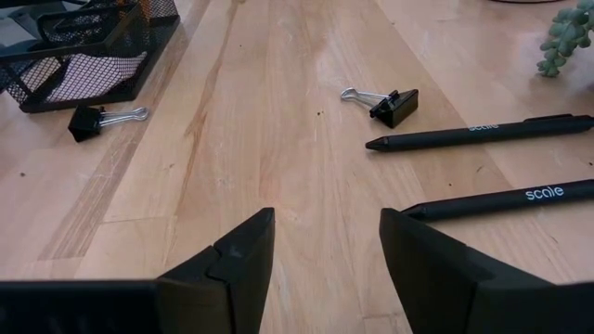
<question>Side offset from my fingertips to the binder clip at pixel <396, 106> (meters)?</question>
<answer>0.056 right</answer>
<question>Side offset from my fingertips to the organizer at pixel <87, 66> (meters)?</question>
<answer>0.214 left</answer>
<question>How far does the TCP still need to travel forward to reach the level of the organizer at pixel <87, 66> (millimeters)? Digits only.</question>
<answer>207</answer>
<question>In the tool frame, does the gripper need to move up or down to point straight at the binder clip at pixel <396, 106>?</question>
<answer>up</answer>
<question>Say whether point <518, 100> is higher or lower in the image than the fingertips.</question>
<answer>higher</answer>
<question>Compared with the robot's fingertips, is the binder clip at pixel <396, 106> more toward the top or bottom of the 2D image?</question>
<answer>top</answer>
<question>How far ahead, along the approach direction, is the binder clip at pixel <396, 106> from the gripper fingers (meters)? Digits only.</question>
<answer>0.109</answer>
